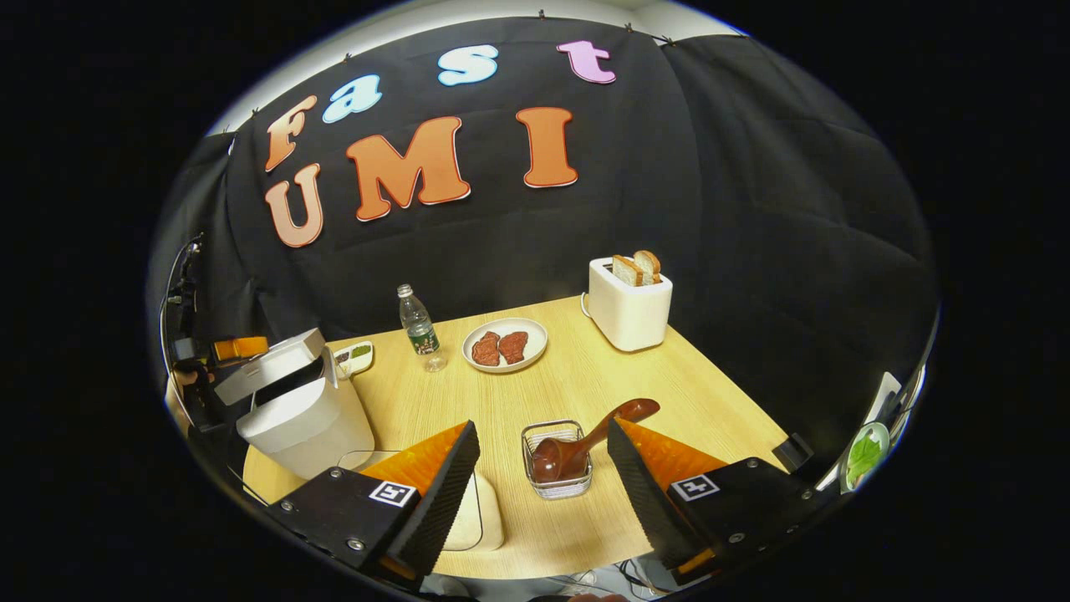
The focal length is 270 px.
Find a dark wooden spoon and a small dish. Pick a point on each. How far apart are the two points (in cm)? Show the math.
Dark wooden spoon: pixel (558, 456), depth ≈ 24.3 cm
Small dish: pixel (511, 324), depth ≈ 67.1 cm
Gap across the image ≈ 16.0 cm
Depth gap = 67.1 − 24.3 = 42.8 cm
Distance = √(gap across the image² + depth gap²) = √(16.0² + 42.8²) = 45.7 cm
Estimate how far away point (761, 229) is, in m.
0.537
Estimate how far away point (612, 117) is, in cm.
60.9
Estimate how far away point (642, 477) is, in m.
0.080
